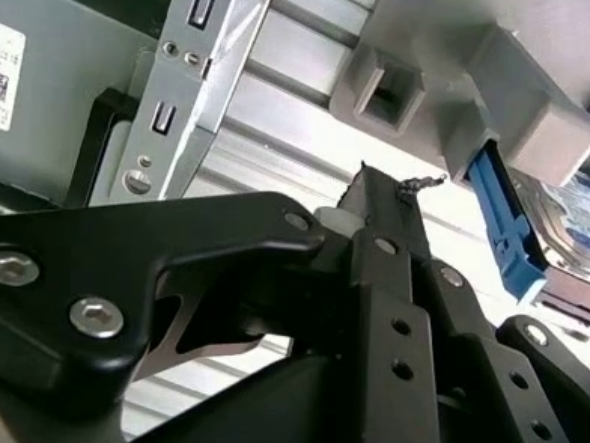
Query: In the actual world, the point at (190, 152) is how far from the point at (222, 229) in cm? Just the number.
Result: 24.1
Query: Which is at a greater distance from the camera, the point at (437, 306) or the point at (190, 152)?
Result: point at (190, 152)
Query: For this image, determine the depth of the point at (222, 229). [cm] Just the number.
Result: 10.3
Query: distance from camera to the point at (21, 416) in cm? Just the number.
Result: 7.2
